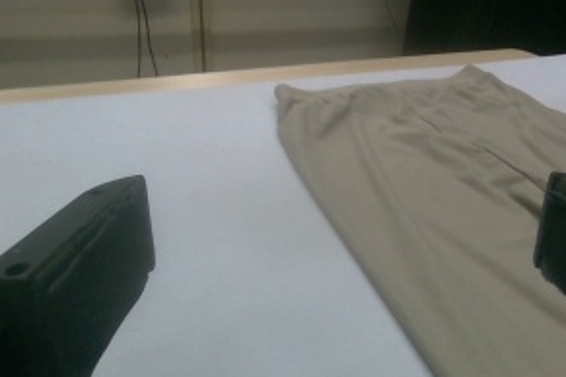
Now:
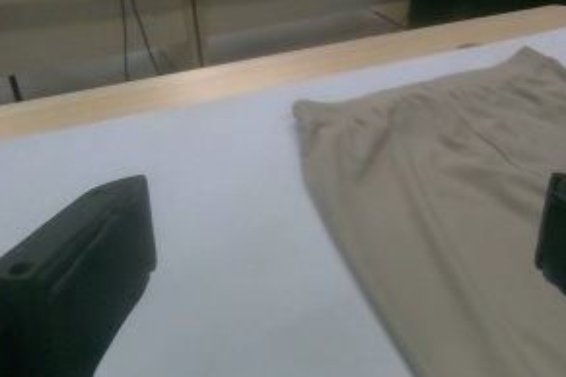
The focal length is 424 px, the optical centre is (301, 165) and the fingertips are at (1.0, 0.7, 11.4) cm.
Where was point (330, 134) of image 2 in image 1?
[301, 106]
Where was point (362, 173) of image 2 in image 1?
[324, 133]
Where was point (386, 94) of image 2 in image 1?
[350, 87]
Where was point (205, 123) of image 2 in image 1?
[202, 99]
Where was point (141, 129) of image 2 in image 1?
[150, 99]
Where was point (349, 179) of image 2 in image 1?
[313, 135]
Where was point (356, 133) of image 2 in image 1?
[322, 107]
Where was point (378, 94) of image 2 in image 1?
[344, 87]
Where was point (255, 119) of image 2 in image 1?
[244, 99]
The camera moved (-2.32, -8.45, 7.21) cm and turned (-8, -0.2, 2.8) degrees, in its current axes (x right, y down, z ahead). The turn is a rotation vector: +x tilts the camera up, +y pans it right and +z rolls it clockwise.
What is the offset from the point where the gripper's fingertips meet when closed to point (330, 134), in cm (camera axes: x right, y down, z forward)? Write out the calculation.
Same point in image 1: (301, 106)
Lens distortion: small
Corrected for the turn = (301, 106) rotated by (8, 0.2, -2.8) degrees = (298, 44)
Shift in y = 44 − 134 = -90 px
Pixels from centre = 44 − 165 = -121 px
Depth = (focal length × move down − pixels from centre × move ahead) / shift = (424 × (-8.45) − (-121) × 7.21) / (-90) = (-3582.8 − (-872.41)) / (-90) = -2710.39 / (-90) = 30.1 cm
Right of the camera = (x − centre x) × depth / focal length = (330 − 301) × 30.1 / 424 = 2.1 cm
Down from the camera = (y − centre y) × depth / focal length = (134 − 165) × 30.1 / 424 = -2.2 cm
Offset = (right, down, depth) − fingertips = (2.1, -2.2, 30.1) − (1.0, 0.7, 11.4) = (1.1, -2.9, 18.7) cm
Would closing now pinch that exact spot? no
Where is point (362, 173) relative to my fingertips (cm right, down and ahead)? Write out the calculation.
Same point in image 1: (324, 133)
Lens distortion: small
Corrected for the turn = (324, 133) rotated by (8, 0.2, -2.8) degrees = (323, 71)
Shift in y = 71 − 173 = -102 px
Pixels from centre = 71 − 165 = -94 px
Depth = (focal length × move down − pixels from centre × move ahead) / shift = (424 × (-8.45) − (-94) × 7.21) / (-102) = (-3582.8 − (-677.74)) / (-102) = -2905.06 / (-102) = 28.5 cm
Right of the camera = (x − centre x) × depth / focal length = (362 − 301) × 28.5 / 424 = 4.1 cm
Down from the camera = (y − centre y) × depth / focal length = (173 − 165) × 28.5 / 424 = 0.5 cm
Offset = (right, down, depth) − fingertips = (4.1, 0.5, 28.5) − (1.0, 0.7, 11.4) = (3.1, -0.2, 17.1) cm
Would closing now pinch that exact spot? no
